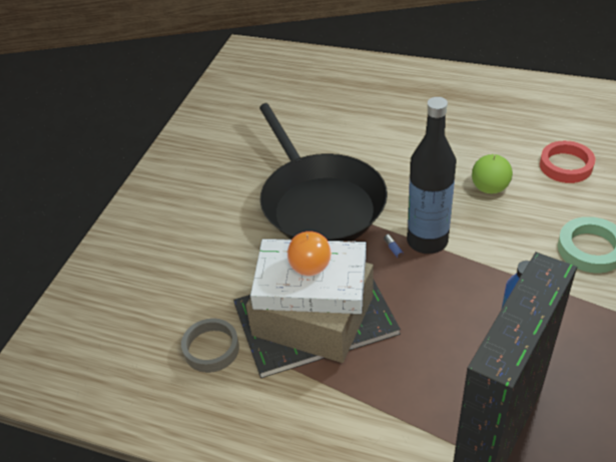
Tell me the distance between the box at pixel (310,290) and the surface at (353,221). Measure in feet. 1.0 ft
Depth reading at the box at pixel (310,290)? Measure in feet. 3.8 ft
Estimate the camera's range to the surface at (566,294). Measure in feet. 3.1 ft
